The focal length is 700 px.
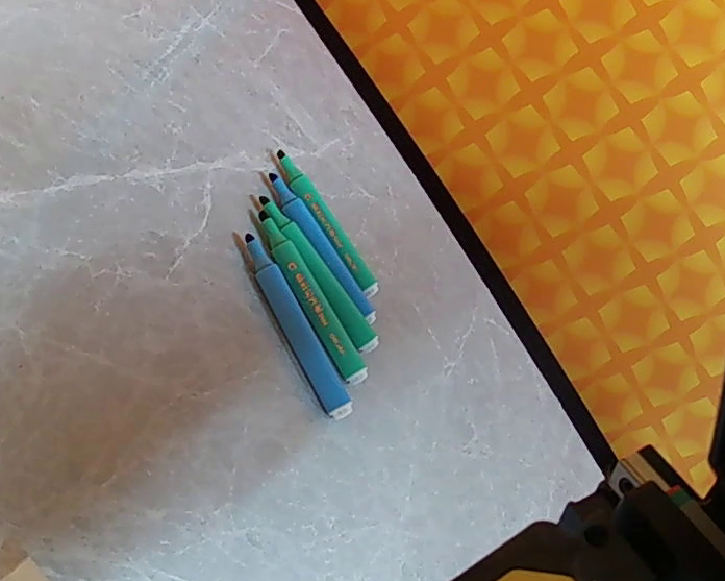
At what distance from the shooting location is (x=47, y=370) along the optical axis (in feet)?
0.90

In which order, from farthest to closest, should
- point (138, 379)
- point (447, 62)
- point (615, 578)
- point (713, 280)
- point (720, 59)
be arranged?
point (447, 62) → point (713, 280) → point (720, 59) → point (138, 379) → point (615, 578)

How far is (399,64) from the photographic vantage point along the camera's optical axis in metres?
0.75

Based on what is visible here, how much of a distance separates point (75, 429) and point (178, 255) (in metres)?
0.13

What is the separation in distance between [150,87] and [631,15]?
0.48m

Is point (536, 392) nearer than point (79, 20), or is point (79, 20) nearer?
point (79, 20)

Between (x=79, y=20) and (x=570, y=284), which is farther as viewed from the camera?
(x=570, y=284)

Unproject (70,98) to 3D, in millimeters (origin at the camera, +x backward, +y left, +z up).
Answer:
(-363, 168, 110)

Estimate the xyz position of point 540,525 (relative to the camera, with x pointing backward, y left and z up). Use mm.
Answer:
(-142, -38, -50)

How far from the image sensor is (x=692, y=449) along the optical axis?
733 millimetres

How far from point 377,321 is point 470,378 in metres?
0.11

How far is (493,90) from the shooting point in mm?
719

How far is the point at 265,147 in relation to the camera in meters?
0.50

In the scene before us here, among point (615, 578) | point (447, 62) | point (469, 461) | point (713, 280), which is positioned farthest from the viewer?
point (447, 62)

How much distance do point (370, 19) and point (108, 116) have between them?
1.469 feet

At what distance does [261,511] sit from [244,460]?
27 millimetres

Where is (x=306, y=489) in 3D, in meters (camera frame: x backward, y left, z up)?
(-0.359, 0.030, -0.104)

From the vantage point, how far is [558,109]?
69.7 cm

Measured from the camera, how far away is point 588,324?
2.451 ft

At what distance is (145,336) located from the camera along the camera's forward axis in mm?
328

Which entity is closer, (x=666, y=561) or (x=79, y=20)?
(x=666, y=561)

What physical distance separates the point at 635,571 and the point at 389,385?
33.9 centimetres

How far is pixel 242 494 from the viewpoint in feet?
1.06
